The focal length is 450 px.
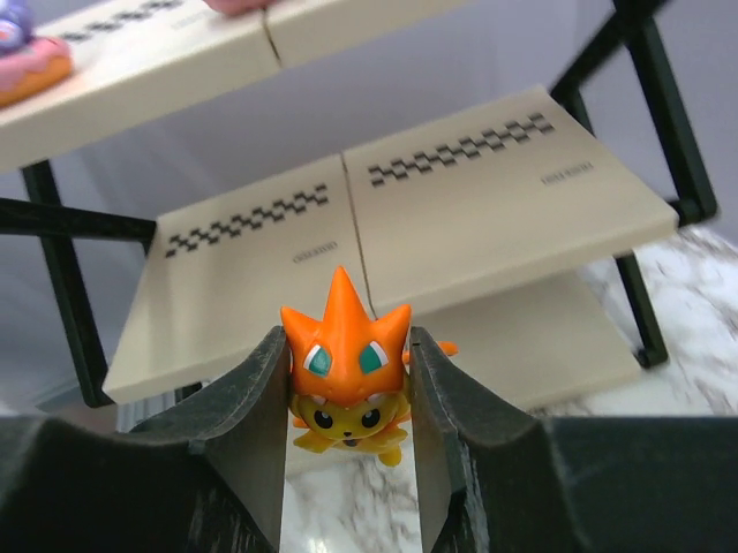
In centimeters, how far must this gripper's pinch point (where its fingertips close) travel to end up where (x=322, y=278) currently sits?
23.4

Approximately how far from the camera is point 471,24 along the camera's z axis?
0.611m

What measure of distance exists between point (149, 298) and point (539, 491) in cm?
45.6

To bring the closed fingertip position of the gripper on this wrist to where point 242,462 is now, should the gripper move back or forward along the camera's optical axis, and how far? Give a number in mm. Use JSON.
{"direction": "back", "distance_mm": 73}

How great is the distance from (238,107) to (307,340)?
1.750ft

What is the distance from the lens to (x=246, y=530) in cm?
7.8

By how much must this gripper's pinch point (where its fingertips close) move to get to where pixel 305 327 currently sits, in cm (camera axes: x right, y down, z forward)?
(-1.4, -0.5, -1.5)

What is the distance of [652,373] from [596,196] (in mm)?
242

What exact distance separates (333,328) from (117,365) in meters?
0.324

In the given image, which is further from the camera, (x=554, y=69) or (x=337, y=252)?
(x=554, y=69)

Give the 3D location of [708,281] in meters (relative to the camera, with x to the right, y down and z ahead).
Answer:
(0.401, 0.003, 0.534)

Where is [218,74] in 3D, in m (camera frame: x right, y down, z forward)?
(-0.071, -0.095, 0.209)

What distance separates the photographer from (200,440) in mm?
61

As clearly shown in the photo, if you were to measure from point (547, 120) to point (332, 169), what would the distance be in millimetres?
226

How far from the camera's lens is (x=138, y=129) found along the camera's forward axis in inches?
22.02

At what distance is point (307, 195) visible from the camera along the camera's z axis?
480 mm

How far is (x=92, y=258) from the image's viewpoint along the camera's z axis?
2.104 feet

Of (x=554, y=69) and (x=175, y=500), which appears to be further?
(x=554, y=69)

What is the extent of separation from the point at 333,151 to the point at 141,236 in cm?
29.4

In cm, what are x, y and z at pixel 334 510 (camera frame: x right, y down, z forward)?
(-3.9, 24.6, 47.7)

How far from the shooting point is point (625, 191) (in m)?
0.348

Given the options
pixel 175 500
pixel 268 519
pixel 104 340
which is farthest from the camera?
pixel 104 340

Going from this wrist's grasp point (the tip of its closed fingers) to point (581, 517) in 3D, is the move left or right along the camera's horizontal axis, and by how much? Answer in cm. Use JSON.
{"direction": "right", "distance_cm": 2.1}

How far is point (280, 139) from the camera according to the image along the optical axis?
625 millimetres

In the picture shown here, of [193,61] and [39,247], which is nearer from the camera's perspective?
[193,61]

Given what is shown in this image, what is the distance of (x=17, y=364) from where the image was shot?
0.701 m

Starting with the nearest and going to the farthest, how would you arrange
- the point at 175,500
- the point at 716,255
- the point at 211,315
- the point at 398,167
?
the point at 175,500 → the point at 211,315 → the point at 398,167 → the point at 716,255
